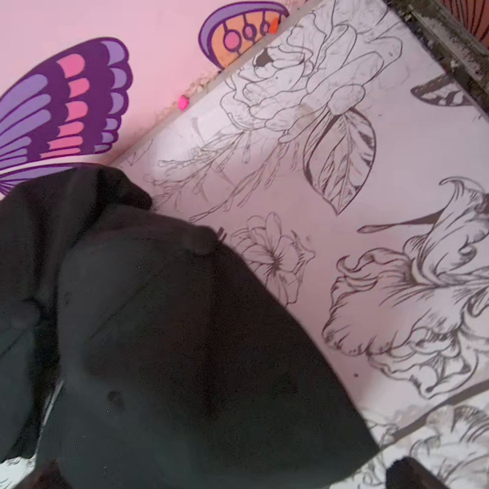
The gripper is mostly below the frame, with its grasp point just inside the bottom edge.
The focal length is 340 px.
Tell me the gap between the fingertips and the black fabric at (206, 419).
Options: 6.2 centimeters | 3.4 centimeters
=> 3.4 centimeters
